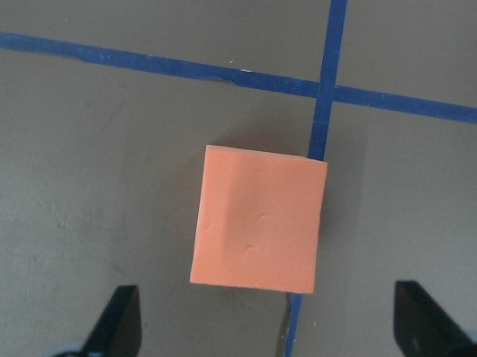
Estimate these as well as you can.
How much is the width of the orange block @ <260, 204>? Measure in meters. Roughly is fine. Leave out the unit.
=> 0.06
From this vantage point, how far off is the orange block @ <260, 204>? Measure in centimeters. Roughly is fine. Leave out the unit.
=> 19
